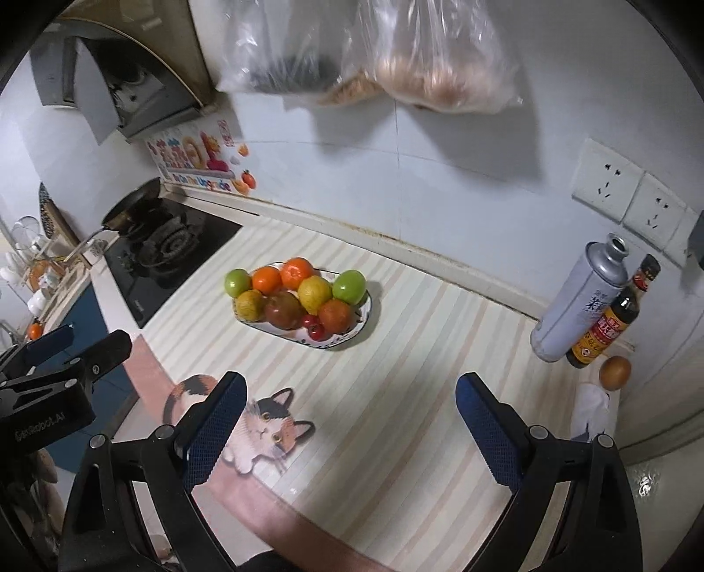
I'd like to know which is nearer the camera: point x=123, y=221 or point x=205, y=127. Point x=205, y=127
Quick one: depth of the desk near x=396, y=396? Roughly is fine. Write numbers in words. Thirty-nine centimetres
Figure out whether point x=492, y=278 or point x=136, y=242 is nearer the camera. Point x=492, y=278
Could you estimate how far point x=324, y=329 is from the camera? Roughly is fine. Write numbers in words. Forty-four centimetres
how much further is point x=203, y=170 than point x=255, y=133 from the cam
Roughly is fine. Write numbers in words. Twenty-five centimetres
How far is point x=205, y=127 to the desk near x=396, y=396? Roughly is fine. Write numbers in words. Seventy-nine centimetres
